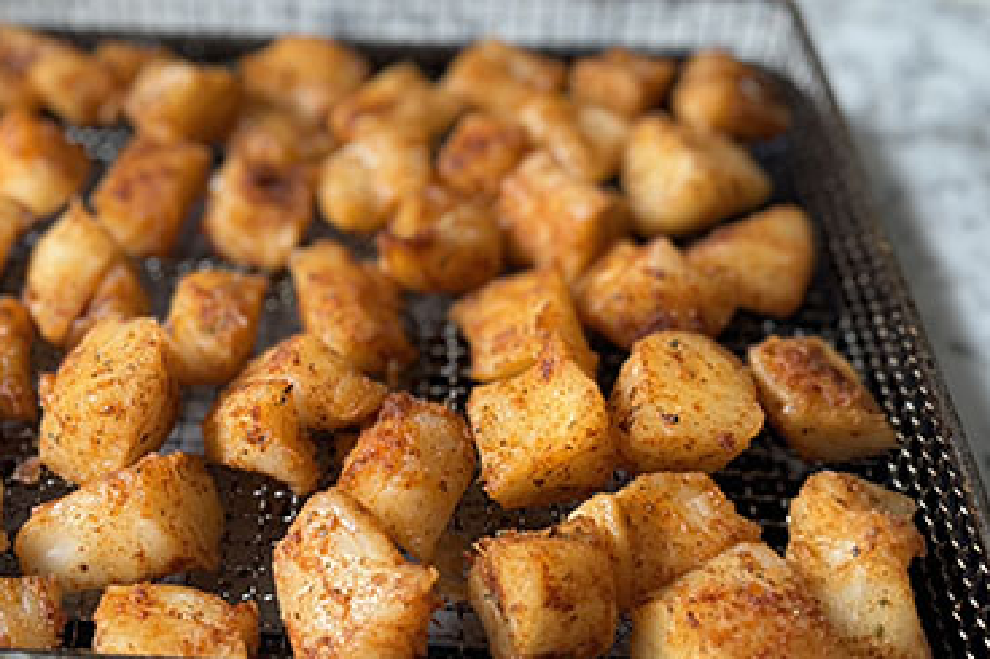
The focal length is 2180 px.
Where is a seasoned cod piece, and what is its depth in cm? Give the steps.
Position in the image: (738, 636)
Edges: (633, 628), (846, 646)
Apparent size = √((846 - 633)² + (646 - 628)²) = 214 px
Physical size ≈ 3.8 cm
Distance from the camera = focal length × physical size / apparent size = 2180 × 3.8 / 214 = 38.7 cm
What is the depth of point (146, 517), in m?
0.42
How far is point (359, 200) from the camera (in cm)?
52.4
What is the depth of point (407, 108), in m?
0.55
